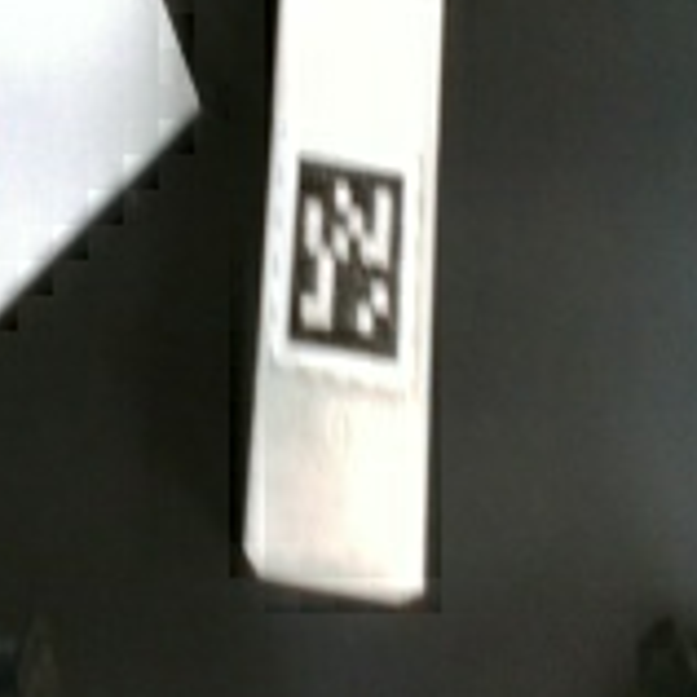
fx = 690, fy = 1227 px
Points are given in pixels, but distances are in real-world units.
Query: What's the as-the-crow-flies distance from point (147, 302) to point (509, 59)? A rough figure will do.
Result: Approximately 9 centimeters.
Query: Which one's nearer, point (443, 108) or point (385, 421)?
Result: Point (385, 421).
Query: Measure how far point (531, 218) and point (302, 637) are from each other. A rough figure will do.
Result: Approximately 7 centimeters.
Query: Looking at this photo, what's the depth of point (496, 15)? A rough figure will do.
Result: Approximately 16 centimeters.
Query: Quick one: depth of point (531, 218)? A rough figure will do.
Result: Approximately 16 centimeters.
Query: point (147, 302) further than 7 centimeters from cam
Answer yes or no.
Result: Yes.
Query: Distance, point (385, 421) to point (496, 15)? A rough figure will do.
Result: Approximately 7 centimeters.
